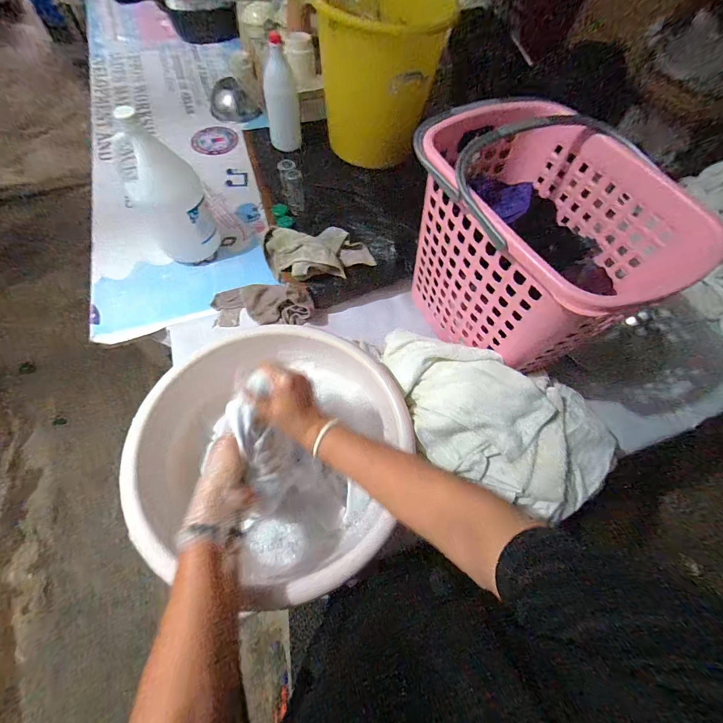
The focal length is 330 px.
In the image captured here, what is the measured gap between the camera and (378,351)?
75.5 centimetres

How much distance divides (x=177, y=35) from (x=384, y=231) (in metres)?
1.548

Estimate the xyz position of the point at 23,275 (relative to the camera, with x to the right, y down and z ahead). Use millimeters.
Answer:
(-1808, -457, 1776)

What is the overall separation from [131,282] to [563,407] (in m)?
0.994

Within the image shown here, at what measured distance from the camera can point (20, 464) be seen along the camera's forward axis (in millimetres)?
1311

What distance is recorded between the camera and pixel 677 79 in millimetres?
894

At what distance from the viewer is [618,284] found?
59.0 centimetres

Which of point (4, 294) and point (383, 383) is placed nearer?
point (383, 383)

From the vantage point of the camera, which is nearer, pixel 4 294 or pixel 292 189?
pixel 292 189

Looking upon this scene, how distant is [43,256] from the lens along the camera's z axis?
71.02 inches

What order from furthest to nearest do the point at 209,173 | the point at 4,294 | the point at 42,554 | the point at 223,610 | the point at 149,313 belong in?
1. the point at 4,294
2. the point at 42,554
3. the point at 209,173
4. the point at 149,313
5. the point at 223,610

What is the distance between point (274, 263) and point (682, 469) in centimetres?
91.3

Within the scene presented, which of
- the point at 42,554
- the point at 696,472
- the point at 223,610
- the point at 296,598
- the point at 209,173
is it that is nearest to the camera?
the point at 223,610

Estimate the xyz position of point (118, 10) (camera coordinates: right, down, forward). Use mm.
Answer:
(-1095, -1581, 1495)

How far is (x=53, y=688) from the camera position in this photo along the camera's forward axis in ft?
3.397

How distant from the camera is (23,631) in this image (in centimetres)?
106.6

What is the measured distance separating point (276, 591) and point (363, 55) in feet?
3.339

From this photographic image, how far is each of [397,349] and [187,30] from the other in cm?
173.3

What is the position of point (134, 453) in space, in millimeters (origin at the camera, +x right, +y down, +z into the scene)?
(-313, 126, 458)

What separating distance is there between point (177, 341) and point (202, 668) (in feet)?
1.977

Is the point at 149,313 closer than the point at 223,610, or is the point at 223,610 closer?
the point at 223,610

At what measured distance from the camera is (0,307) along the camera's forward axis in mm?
1673

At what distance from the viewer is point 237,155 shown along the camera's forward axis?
1.092 metres
